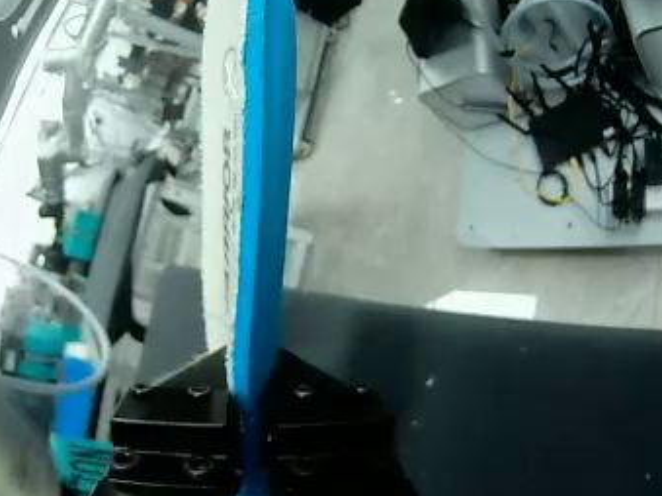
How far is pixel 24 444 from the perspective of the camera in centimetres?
11.9

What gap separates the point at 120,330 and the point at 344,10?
1895mm

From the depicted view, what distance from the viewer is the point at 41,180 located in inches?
48.58

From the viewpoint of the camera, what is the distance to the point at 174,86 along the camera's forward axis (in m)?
3.434

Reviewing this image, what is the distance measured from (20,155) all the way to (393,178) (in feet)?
15.080

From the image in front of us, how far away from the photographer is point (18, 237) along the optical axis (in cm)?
387.3

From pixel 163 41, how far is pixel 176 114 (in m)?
1.398

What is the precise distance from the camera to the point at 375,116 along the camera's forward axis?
1600 millimetres

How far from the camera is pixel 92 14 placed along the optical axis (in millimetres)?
1344

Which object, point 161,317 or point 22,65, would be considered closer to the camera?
point 161,317

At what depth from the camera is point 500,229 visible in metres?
0.959

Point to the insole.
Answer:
[245,112]

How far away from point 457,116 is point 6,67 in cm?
525.8

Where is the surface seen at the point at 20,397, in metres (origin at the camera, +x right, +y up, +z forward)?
(-1.377, -0.753, 1.425)

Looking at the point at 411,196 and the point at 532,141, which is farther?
the point at 411,196

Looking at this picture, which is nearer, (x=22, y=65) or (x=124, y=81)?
(x=124, y=81)

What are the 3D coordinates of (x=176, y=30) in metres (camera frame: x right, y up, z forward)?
(-0.771, 1.133, 1.823)

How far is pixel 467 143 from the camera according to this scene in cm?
108.2
